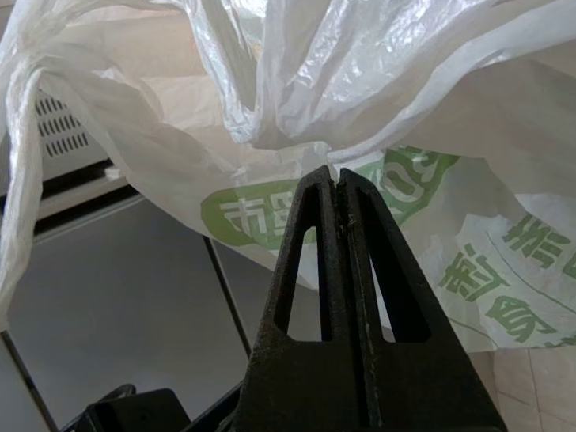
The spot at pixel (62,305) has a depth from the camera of 82 cm.
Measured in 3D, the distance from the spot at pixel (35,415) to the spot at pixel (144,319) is 22 cm.
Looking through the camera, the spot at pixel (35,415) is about 82 cm away.
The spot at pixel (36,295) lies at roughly 80 cm from the camera.
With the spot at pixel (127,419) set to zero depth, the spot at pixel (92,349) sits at 60 cm.
